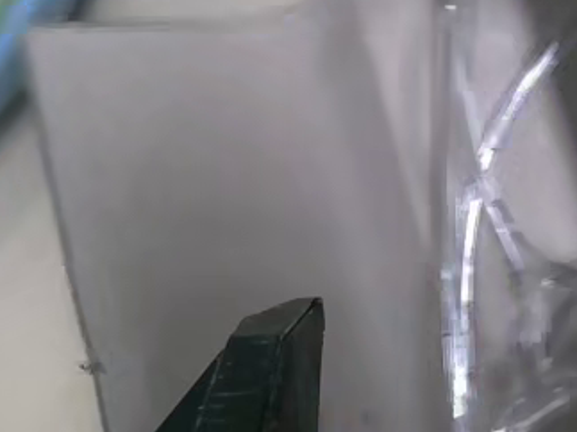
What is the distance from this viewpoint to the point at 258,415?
2.80 inches

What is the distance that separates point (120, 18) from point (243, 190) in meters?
0.056

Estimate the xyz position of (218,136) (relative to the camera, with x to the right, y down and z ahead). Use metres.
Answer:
(-0.012, -0.014, 0.132)

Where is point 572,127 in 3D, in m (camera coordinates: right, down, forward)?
(0.050, -0.016, 0.119)

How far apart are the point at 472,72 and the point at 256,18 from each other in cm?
4.6

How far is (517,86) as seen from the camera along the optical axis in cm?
12.3

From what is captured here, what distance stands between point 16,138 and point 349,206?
0.271 ft

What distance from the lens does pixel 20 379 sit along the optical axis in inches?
6.73

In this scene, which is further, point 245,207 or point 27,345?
point 27,345

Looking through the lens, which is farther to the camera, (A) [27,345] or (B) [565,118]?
(A) [27,345]

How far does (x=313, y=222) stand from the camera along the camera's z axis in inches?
5.27

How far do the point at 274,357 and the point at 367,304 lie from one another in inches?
2.12

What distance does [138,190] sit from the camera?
12.4 cm

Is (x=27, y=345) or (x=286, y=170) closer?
(x=286, y=170)

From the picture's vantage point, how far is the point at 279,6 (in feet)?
0.469

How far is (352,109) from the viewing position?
0.446 feet

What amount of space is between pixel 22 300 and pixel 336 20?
9.7 centimetres

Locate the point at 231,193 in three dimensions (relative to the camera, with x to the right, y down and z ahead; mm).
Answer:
(-10, -4, 131)

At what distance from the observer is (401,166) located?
0.131 meters

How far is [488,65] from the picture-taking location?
124 millimetres
